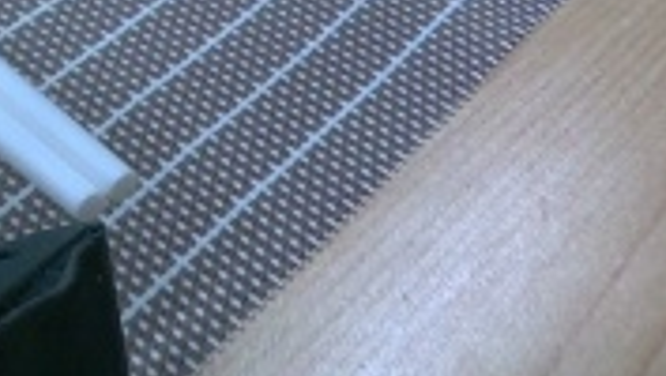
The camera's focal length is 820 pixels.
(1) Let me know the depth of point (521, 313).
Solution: 11.0 cm
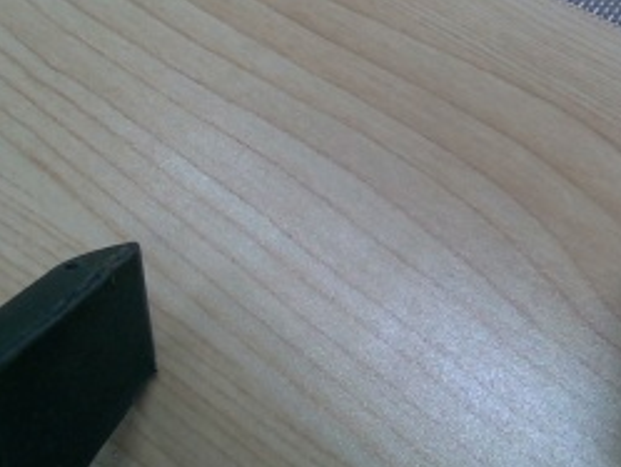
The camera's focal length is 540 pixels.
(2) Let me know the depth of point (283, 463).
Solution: 9.0 cm
